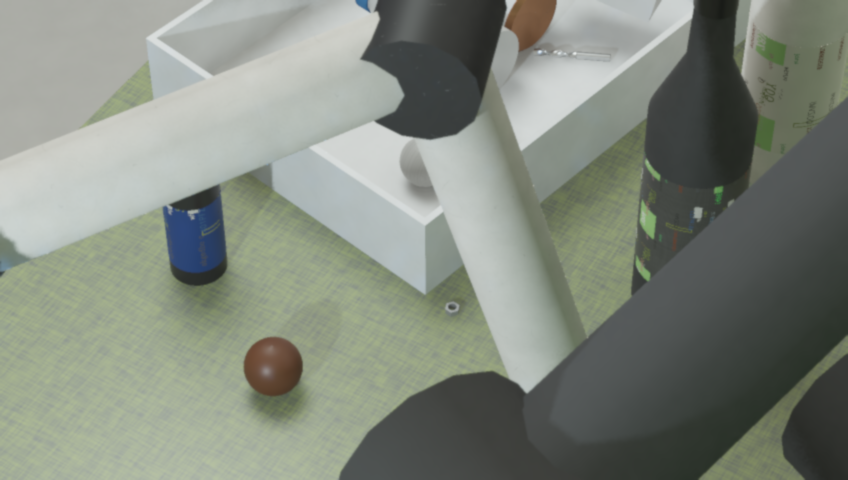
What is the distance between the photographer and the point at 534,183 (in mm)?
1737

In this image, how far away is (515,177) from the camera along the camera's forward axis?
1241 millimetres

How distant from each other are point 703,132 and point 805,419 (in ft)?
0.77

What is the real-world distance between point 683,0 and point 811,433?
0.63 m

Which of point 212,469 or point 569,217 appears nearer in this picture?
point 212,469

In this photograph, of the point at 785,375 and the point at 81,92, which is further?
the point at 81,92

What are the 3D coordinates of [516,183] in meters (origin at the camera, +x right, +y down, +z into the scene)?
(0.051, -0.031, 1.243)

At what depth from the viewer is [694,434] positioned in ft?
3.35

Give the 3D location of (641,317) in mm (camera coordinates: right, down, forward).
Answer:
(100, 36, 1038)

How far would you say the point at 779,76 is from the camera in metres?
1.69

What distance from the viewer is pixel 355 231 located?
5.632 feet

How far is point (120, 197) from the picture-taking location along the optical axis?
114.2cm

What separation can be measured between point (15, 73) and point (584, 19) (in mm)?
1407

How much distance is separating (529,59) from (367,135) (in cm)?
16.0

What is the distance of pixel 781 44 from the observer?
65.47 inches

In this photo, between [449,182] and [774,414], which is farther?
[774,414]

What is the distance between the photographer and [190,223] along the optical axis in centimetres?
165.3
